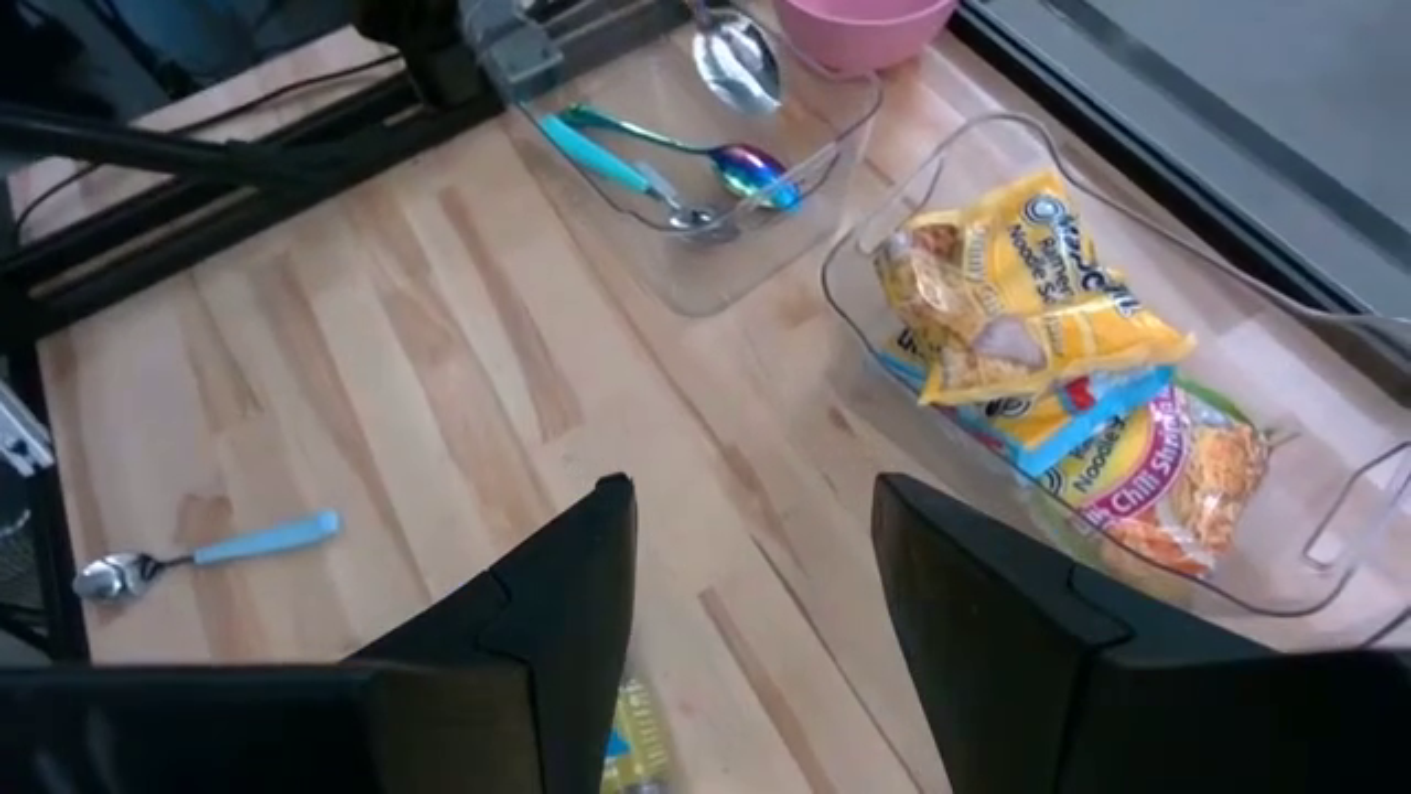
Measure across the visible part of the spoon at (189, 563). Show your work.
True size ≈ 15.2 cm
Edges: (73, 587), (334, 534)
Size in the image = √((334 − 73)² + (587 − 534)²) = 266 px
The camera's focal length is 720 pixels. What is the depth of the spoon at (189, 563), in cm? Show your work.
Depth = focal length × true size ÷ size in the image = 720 × 15.2 ÷ 266 = 41.1 cm
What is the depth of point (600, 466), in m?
0.438
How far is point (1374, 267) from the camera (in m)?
1.427
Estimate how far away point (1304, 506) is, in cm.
39.0
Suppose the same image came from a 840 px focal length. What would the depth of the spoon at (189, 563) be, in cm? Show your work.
Depth = focal length × true size ÷ size in the image = 840 × 15.2 ÷ 266 = 48.0 cm
